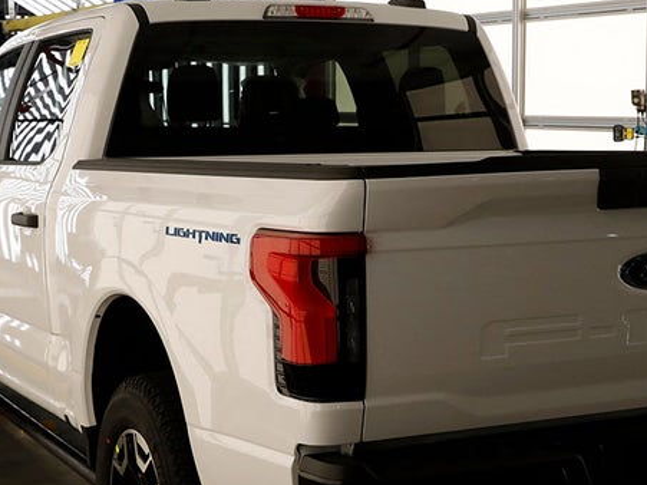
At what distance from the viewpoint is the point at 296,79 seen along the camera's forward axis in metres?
4.48

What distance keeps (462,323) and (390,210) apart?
12.8 inches

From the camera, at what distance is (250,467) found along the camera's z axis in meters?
3.04

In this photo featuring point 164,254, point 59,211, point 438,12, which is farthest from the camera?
point 438,12

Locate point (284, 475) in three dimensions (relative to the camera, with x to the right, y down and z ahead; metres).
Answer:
(-0.09, 0.54, 2.90)

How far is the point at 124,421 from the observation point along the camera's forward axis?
3669 millimetres

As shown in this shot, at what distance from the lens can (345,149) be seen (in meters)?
4.55

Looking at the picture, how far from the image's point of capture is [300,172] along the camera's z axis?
9.37 ft

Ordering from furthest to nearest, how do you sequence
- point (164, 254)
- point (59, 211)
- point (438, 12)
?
point (438, 12), point (59, 211), point (164, 254)

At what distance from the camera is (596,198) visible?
9.90 ft

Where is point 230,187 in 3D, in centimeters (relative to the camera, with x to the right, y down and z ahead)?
(-23, -14, 312)

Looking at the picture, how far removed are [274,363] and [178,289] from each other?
51 cm

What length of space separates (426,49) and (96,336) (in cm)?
171

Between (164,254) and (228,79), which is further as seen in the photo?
(228,79)

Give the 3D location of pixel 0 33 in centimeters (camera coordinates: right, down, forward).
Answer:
(-484, -313, 1904)

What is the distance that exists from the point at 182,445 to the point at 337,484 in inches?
29.9

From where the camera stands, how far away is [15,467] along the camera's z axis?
18.9ft

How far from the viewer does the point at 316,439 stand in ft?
9.22

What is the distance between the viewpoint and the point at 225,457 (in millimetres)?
3133

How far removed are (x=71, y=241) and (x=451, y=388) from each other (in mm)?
1593

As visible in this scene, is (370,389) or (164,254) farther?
(164,254)

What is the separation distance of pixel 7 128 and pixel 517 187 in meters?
2.70

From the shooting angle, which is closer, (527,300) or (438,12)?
(527,300)
